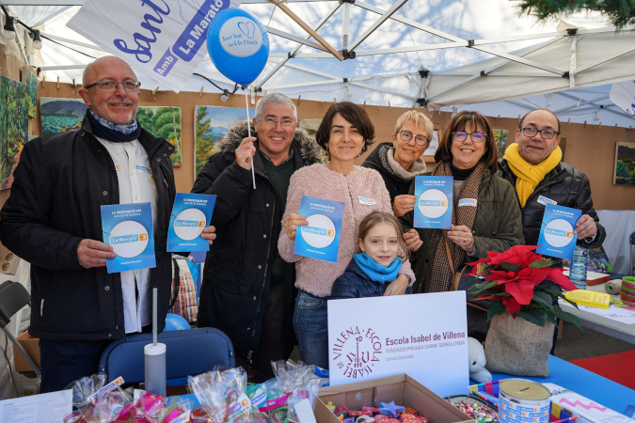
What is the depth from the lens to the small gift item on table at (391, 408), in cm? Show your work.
Opposite edges: (379, 403), (405, 410)
Actual size across the line of sight ≈ 8.1 cm
Size in the image = √((405 − 379)² + (410 − 403)²) = 27 px
Focal length ≈ 430 px
Depth = focal length × actual size ÷ size in the image = 430 × 8.1 ÷ 27 = 129.0 cm
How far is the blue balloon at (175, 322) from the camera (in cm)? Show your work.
Opposite edges: (164, 328), (191, 328)
Actual size across the line of sight ≈ 21.2 cm
Size in the image = 191 − 164 = 27 px
Depth = focal length × actual size ÷ size in the image = 430 × 21.2 ÷ 27 = 337.6 cm
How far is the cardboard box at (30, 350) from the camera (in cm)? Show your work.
Opposite edges: (24, 331), (28, 371)
Actual size across the line of sight ≈ 30.4 cm
Size in the image = √((28 − 24)² + (371 − 331)²) = 40 px
Depth = focal length × actual size ÷ size in the image = 430 × 30.4 ÷ 40 = 326.8 cm
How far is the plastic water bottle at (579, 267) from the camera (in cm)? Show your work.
Opposite edges: (578, 246), (577, 287)
Actual size across the line of sight ≈ 34.6 cm
Size in the image = √((578 − 577)² + (287 − 246)²) = 41 px
Depth = focal length × actual size ÷ size in the image = 430 × 34.6 ÷ 41 = 362.9 cm
